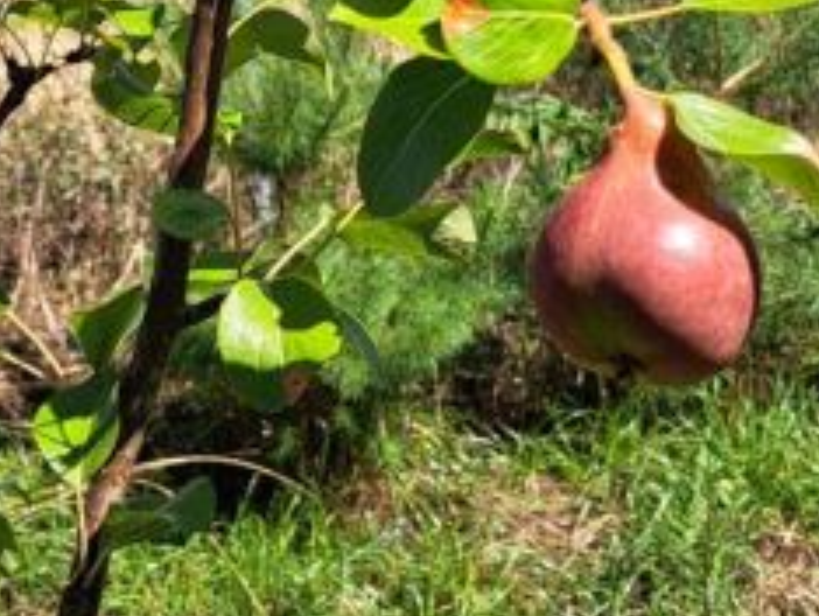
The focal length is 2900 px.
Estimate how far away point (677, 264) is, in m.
0.855
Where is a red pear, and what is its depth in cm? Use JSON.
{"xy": [645, 260], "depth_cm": 85.8}
